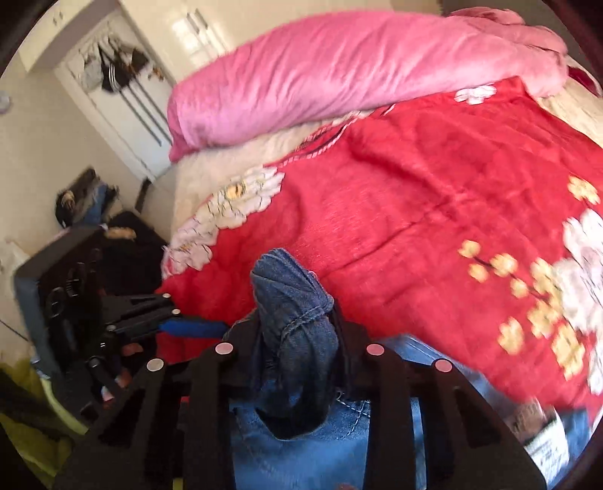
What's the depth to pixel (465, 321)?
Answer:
12.4 cm
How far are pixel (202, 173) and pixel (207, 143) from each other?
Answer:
7.5 cm
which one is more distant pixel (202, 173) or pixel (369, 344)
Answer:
Pixel (202, 173)
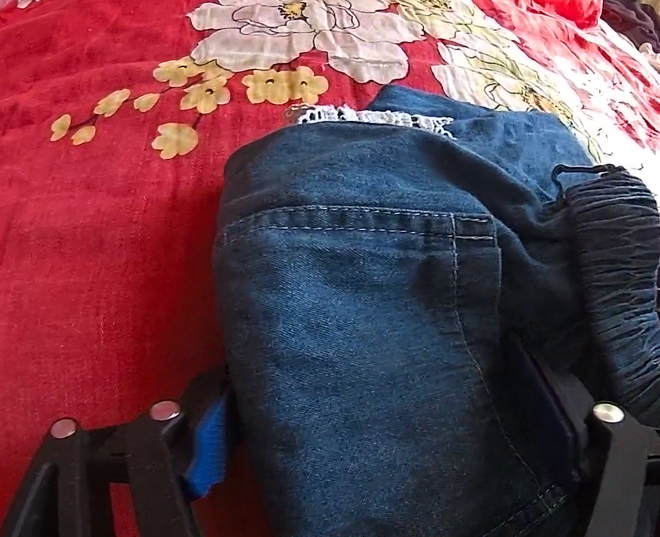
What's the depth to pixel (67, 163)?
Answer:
15.1 cm
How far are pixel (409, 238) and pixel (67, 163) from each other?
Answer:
16.5 cm
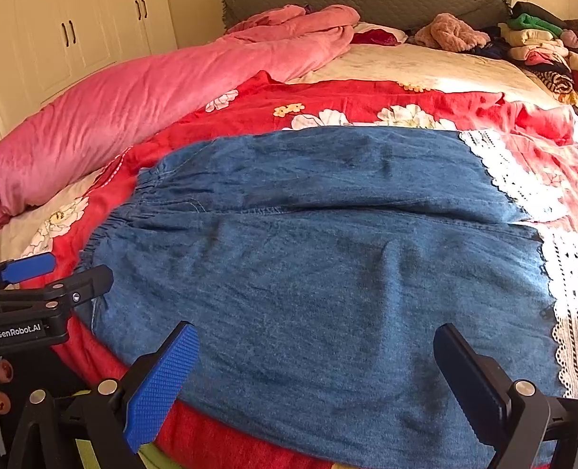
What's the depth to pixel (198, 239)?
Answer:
25.8 cm
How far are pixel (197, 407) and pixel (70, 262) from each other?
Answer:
26.9 cm
